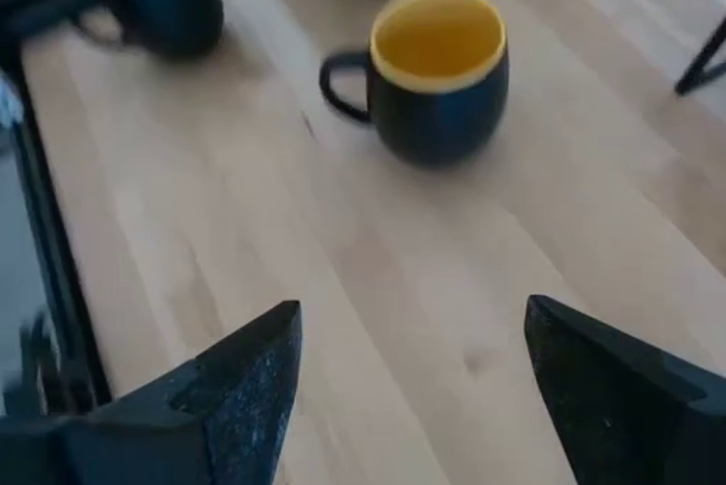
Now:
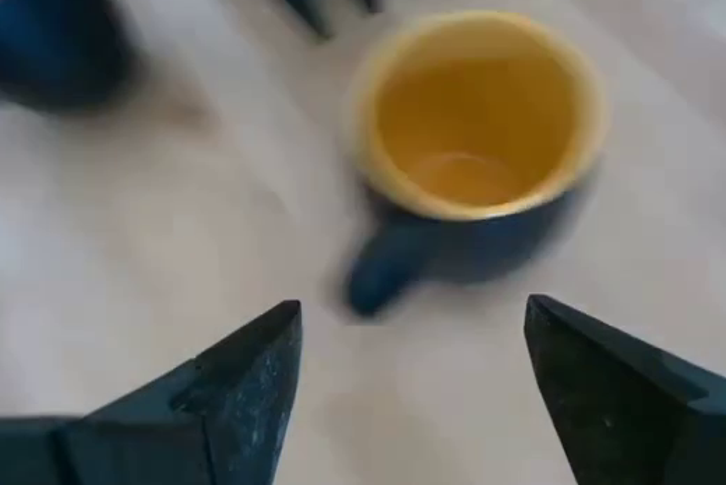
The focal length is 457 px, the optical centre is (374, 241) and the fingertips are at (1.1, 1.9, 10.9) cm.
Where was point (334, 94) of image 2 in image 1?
[353, 44]
